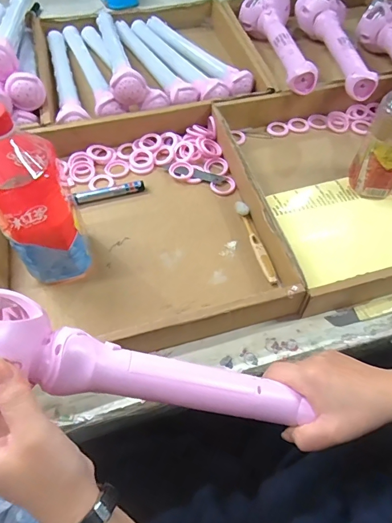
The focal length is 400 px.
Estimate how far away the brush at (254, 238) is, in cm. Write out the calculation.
Opposite edges: (238, 200), (274, 285)
True size across the view ≈ 12.4 cm
Apparent size = √((274 - 238)² + (285 - 200)²) = 92 px
Distance from the camera = focal length · true size / apparent size = 400 · 12.4 / 92 = 53.9 cm
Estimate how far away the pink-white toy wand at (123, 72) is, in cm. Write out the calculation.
Opposite edges: (98, 14), (138, 105)
True size across the view ≈ 17.6 cm
Apparent size = √((138 - 98)² + (105 - 14)²) = 99 px
Distance from the camera = focal length · true size / apparent size = 400 · 17.6 / 99 = 71.1 cm
